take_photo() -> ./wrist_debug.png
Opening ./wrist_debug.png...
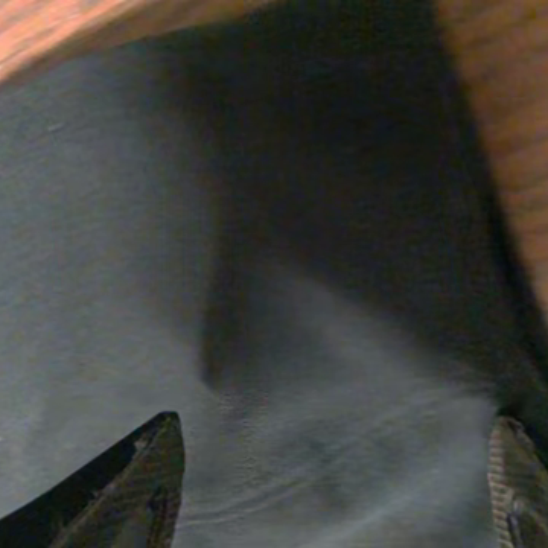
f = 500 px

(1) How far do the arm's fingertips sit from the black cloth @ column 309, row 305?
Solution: 29 millimetres
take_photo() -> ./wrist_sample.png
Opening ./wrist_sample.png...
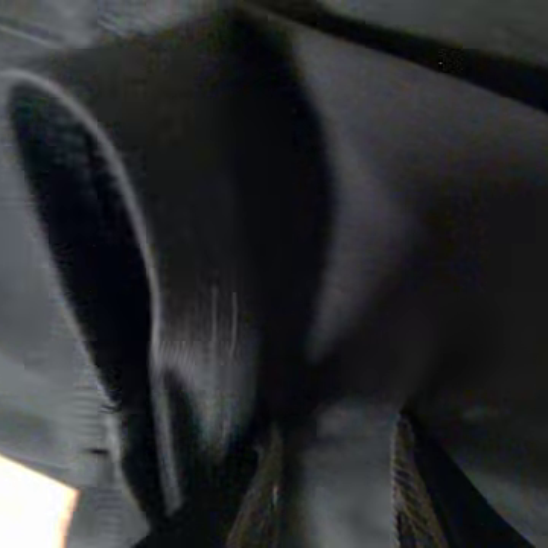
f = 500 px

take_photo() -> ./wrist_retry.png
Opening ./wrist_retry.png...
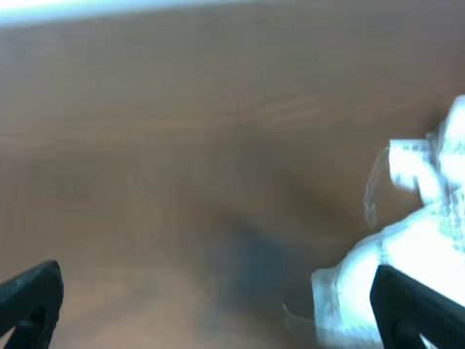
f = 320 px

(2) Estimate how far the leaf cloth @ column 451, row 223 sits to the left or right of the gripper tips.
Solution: 198 millimetres to the right
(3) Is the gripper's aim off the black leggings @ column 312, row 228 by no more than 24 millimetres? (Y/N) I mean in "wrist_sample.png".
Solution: N
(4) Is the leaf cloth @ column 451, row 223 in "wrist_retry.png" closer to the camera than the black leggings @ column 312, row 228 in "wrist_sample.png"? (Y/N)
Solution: N
